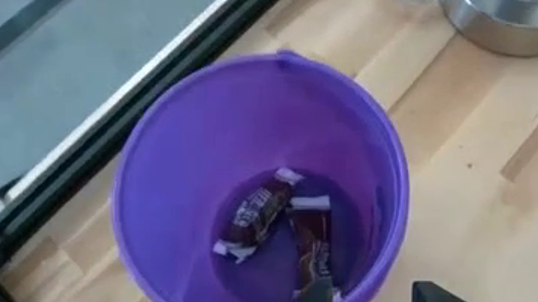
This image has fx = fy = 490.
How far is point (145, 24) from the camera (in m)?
1.430
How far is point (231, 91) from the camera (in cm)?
27.5
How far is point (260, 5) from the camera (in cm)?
39.9
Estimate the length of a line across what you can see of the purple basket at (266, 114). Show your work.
Physical size: about 14.4 cm
Edges: (113, 224), (406, 169)
Size in the image = sqrt((406 - 113)^2 + (224 - 169)^2) = 298 px
